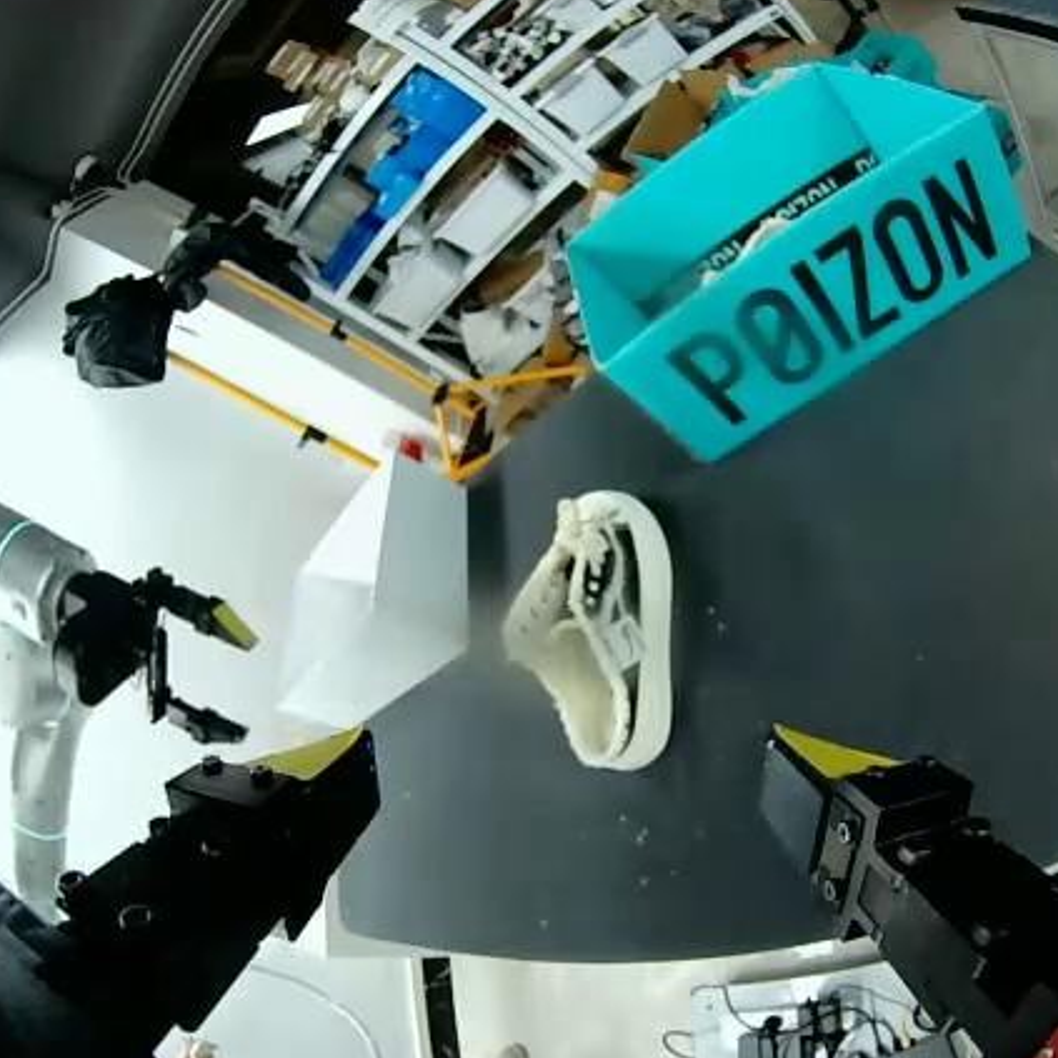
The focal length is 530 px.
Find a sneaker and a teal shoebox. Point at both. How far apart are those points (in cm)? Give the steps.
Sneaker: at (589, 616), depth: about 39.8 cm
Teal shoebox: at (724, 328), depth: about 36.2 cm
Gap in the image plane: about 23.9 cm
Depth gap = 39.8 - 36.2 = 3.6 cm
Straight-line distance = sqrt(gap in the image plane^2 + depth gap^2) = sqrt(23.9^2 + 3.6^2) = 24.2 cm
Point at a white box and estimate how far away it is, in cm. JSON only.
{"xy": [383, 584], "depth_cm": 60.7}
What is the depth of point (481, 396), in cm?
265.4
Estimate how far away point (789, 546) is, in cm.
39.0
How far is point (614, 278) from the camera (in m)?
0.59
